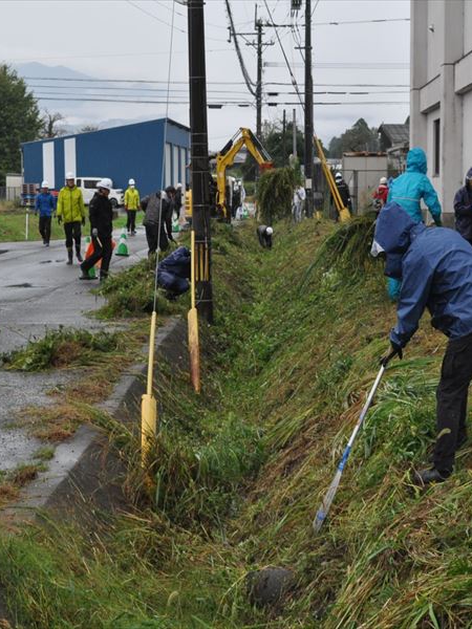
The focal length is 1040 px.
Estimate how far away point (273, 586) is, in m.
5.488
